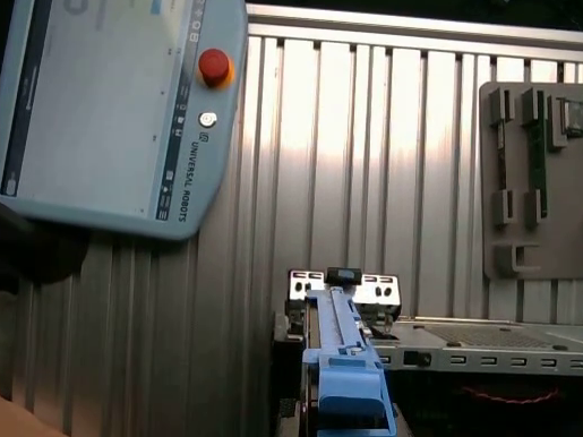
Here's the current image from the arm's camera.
Judging from the image, how far is the surface at [74, 403] from the teach pendant at [116, 94]?
=> 31.8 centimetres
Estimate depth: the teach pendant at [116, 94].
=> 45.6 centimetres
is the surface at [74, 403] closer than 30 centimetres to the camera
(yes/no)
=> no
For the log: distance between the surface at [329, 226] and the surface at [445, 195]?
=> 13.2 centimetres
Work out how far the surface at [545, 181] is from the camera's viewpoint.
=> 45.6 centimetres
please estimate depth for the surface at [2, 190]
=> 44.3 centimetres
How far is the surface at [445, 195] from where the picture was taken?
=> 48.6 centimetres
